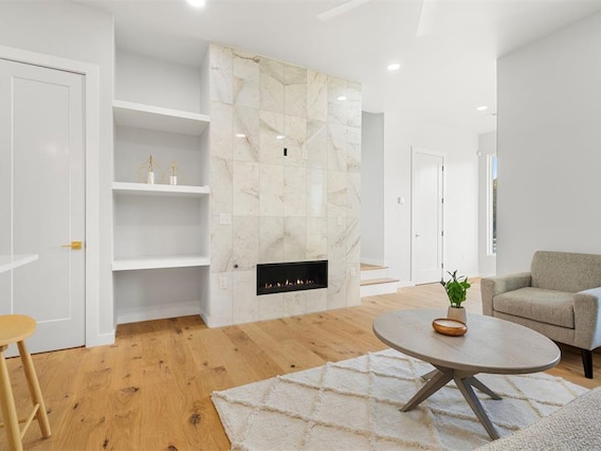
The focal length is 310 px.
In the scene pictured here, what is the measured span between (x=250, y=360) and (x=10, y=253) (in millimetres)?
2146

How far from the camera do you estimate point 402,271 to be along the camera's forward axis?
556cm

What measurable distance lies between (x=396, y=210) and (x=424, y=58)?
2567 millimetres

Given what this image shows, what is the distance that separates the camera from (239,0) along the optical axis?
8.76 ft

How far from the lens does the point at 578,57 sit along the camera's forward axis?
293cm

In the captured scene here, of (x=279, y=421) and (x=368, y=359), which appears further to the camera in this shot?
(x=368, y=359)

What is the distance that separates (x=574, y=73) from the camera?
297cm

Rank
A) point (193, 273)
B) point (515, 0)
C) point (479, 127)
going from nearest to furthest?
point (515, 0) → point (193, 273) → point (479, 127)

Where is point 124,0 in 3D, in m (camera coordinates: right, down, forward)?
(-1.52, -1.94, 2.69)

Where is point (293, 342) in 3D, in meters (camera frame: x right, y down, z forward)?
(-0.06, 1.10, 2.91)

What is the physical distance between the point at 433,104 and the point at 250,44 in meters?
3.19

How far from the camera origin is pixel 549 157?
316 cm

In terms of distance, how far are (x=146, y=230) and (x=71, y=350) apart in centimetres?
138

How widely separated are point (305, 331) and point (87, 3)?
3640mm

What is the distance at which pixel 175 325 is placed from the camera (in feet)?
11.2

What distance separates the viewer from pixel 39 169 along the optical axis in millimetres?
2643

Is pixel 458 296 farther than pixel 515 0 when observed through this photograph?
No

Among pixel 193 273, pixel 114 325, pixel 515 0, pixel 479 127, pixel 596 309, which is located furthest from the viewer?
pixel 479 127

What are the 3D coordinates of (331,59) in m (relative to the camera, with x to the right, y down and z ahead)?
(0.37, -1.95, 3.65)

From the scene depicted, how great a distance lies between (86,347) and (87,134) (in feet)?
6.24

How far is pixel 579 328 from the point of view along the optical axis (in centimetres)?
226

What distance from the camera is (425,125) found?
591 centimetres

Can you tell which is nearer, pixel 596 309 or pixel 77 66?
pixel 596 309
